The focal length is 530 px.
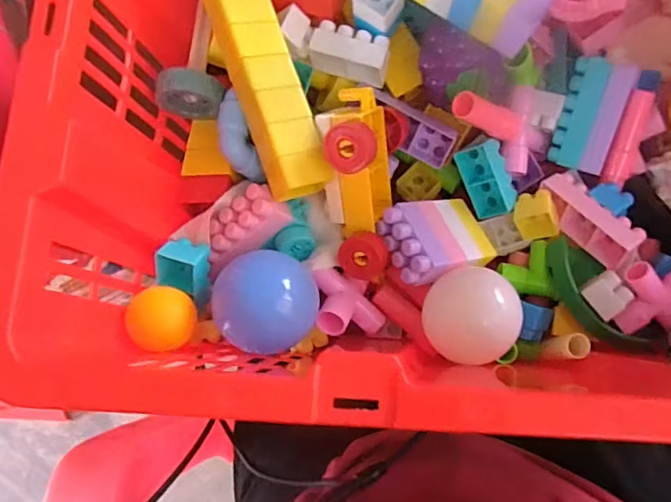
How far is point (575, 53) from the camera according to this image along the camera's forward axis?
0.342 meters

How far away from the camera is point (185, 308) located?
1.009ft

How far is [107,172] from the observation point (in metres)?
0.289

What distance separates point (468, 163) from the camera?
344 millimetres

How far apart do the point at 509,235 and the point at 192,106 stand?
0.223 m

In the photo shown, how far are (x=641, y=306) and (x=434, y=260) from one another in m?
0.132

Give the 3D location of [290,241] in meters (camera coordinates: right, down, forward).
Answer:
(-0.026, -0.005, 0.335)

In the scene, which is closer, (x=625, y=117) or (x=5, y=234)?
(x=5, y=234)

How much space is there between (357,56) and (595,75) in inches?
6.01

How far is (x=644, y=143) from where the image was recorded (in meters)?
0.347

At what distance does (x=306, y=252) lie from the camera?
0.337 metres

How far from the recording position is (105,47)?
0.299 metres

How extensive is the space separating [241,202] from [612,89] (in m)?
0.243

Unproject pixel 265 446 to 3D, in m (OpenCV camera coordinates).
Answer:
(-0.056, 0.161, 0.432)

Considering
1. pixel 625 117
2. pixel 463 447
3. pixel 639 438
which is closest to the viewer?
pixel 639 438

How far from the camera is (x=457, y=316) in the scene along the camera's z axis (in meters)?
0.301

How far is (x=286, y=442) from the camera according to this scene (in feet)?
1.387

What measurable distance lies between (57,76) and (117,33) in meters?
0.055

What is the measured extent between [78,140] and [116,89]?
0.048m

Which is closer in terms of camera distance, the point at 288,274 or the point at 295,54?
the point at 288,274

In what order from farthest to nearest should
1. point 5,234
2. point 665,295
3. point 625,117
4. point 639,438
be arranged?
point 625,117 → point 665,295 → point 5,234 → point 639,438

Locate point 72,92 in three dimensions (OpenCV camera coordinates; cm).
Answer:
(-12.3, -7.4, 27.4)

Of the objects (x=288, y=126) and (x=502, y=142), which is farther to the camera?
(x=502, y=142)
